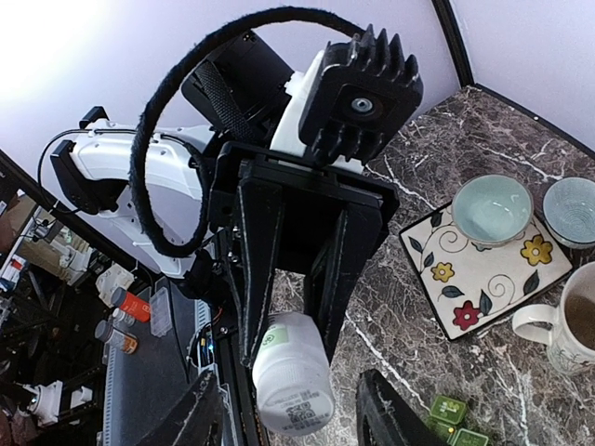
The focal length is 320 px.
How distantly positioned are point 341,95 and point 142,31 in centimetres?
58.6

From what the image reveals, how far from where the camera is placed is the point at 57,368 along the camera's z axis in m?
2.27

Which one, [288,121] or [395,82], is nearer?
[395,82]

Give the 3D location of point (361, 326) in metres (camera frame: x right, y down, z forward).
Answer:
(0.110, 0.157, 0.460)

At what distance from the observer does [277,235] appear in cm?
13.8

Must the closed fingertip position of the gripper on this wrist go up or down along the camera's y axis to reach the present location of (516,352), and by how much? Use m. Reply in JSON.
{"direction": "down", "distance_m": 0.111}

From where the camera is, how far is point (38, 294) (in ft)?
8.84

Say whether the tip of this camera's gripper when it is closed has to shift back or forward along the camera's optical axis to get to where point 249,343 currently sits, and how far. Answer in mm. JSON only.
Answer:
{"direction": "forward", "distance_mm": 25}

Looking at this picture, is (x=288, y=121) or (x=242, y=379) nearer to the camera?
(x=288, y=121)

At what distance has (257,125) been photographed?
0.723 feet

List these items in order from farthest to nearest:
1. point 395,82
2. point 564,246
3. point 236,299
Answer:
point 564,246
point 236,299
point 395,82

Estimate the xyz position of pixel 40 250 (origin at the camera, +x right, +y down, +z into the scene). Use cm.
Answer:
(-112.3, 12.1, 113.7)

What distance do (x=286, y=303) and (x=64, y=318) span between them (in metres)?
3.33

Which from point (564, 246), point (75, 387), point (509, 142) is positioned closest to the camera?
point (564, 246)

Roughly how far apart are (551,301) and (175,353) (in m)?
0.70

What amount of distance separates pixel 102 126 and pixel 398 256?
0.47 m

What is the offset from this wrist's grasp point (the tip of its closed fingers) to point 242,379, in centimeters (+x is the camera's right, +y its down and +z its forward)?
(-8.2, 22.1, 41.5)

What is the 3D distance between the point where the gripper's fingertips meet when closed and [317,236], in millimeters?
91

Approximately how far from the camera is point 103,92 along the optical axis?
536mm

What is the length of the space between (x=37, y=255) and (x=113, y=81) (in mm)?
1121

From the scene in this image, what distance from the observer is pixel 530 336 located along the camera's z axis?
0.26m

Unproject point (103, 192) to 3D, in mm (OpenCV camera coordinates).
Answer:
(-245, -41, 372)

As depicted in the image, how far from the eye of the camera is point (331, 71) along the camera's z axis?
0.297ft

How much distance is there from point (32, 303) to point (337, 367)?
11.551ft

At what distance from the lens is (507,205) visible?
1.267 ft

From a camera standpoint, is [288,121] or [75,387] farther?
[75,387]

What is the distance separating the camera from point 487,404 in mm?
293
